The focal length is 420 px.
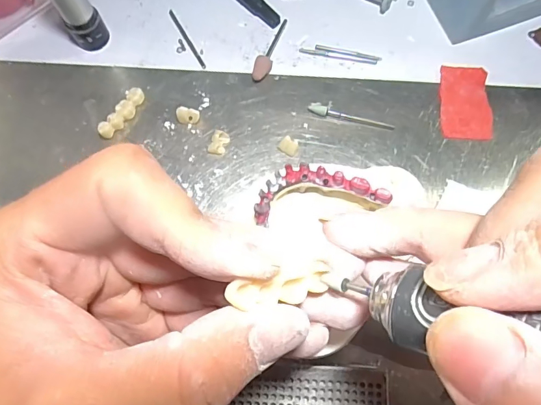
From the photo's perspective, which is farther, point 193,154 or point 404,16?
point 404,16

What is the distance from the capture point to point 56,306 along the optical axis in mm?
112

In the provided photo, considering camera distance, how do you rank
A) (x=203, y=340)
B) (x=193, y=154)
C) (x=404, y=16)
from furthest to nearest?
1. (x=404, y=16)
2. (x=193, y=154)
3. (x=203, y=340)

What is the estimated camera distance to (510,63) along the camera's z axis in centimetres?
24.0

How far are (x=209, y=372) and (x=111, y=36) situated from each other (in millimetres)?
217

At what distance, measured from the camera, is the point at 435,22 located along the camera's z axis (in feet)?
0.81

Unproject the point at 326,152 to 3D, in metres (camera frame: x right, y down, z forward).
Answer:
(0.030, -0.026, 0.224)

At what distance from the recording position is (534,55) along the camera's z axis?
0.791 ft

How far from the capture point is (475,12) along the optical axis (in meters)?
0.22

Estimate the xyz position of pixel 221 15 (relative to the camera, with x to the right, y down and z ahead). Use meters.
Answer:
(-0.029, -0.111, 0.250)

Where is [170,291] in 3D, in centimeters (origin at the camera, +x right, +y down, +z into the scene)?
(-3.3, 2.9, 13.9)

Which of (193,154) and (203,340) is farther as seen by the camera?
(193,154)

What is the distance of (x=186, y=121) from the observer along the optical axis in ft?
0.75

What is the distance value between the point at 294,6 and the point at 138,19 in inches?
3.65

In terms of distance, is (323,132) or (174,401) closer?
(174,401)

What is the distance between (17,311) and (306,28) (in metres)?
0.21

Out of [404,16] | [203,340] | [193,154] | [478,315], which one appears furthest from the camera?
[404,16]

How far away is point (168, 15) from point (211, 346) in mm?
215

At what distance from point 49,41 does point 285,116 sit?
147mm

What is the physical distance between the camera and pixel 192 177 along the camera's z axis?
22.1cm

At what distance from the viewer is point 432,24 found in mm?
247

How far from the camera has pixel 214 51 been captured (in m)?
0.24

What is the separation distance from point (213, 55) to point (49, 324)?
0.18m
